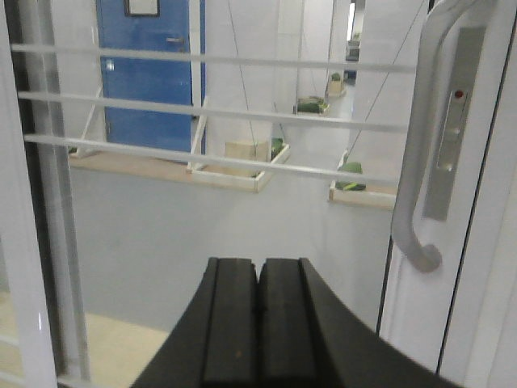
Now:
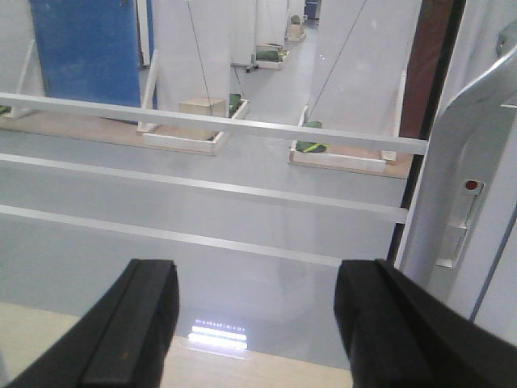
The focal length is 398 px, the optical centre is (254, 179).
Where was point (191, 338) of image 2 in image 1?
hidden
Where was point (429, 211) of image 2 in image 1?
[418, 103]
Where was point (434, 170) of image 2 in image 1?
[419, 70]
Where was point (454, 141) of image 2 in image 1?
[430, 46]
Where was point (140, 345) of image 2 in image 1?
on the gripper
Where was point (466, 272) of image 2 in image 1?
[459, 175]
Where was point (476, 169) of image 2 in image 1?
[457, 84]
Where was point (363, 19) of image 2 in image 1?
out of view
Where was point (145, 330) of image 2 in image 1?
on the gripper
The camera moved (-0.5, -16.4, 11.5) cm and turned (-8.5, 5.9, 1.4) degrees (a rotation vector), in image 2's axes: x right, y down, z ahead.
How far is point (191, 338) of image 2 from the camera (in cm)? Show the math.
Same point in image 1: hidden, so can't triangulate
Estimated depth: about 52.5 cm
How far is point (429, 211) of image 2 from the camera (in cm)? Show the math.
Same point in image 1: (418, 103)
Lens distortion: small
Without the rotation = (418, 103) rotated by (8.5, -5.9, -1.4) degrees = (375, 40)
Parallax in y = 40 - 211 = -171 px
Pixels from centre = 40 - 179 = -139 px
Depth = (focal length * move down - pixels from centre * move ahead) / parallax = (398 * (-16.4) - (-139) * 11.5) / (-171) = (-6527.2 - (-1598.5)) / (-171) = -4928.7 / (-171) = 28.8 cm
